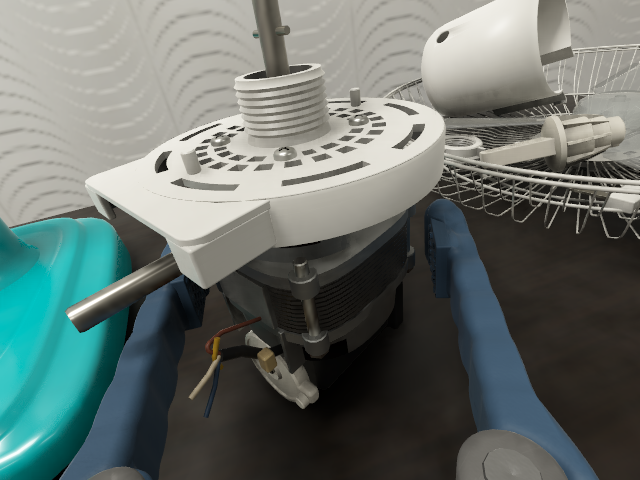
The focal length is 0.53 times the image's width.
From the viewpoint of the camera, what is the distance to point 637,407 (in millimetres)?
152

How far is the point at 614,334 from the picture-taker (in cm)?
18.3

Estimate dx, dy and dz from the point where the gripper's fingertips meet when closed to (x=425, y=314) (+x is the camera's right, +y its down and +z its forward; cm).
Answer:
(6.8, 4.2, 3.6)

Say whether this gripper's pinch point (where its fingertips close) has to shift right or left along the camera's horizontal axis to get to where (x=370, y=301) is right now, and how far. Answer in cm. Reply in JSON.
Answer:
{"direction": "right", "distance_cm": 2.3}

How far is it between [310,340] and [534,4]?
1.218 ft

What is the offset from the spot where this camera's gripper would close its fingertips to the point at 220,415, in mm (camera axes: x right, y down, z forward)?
(-47, 86, 2)

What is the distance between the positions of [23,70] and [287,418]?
58.2 centimetres

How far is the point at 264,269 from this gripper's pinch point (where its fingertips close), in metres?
0.062

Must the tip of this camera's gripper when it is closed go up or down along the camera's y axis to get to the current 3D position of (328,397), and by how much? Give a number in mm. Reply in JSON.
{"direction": "down", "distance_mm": 77}

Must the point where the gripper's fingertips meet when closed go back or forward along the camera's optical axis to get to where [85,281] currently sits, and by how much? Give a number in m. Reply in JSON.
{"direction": "forward", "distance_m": 0.063}

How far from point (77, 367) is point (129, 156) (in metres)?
0.459

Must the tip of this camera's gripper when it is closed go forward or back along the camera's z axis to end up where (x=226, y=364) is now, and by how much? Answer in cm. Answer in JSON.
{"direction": "forward", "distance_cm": 2.8}

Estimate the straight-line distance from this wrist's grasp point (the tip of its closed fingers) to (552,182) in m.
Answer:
0.141

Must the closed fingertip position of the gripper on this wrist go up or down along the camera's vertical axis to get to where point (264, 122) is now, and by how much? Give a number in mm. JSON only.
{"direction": "up", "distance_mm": 41}

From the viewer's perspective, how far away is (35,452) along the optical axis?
154 mm

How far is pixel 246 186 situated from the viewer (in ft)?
0.304

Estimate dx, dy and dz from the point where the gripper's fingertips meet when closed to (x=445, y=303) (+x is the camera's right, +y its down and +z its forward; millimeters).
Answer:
(82, 36, 41)

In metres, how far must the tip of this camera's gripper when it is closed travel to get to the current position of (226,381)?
0.092

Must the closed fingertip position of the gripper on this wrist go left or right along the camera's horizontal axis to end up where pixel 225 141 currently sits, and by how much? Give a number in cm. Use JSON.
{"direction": "left", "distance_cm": 3.1}

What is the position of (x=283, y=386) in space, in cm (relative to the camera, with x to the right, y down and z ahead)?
(-1.8, 7.4, 17.5)
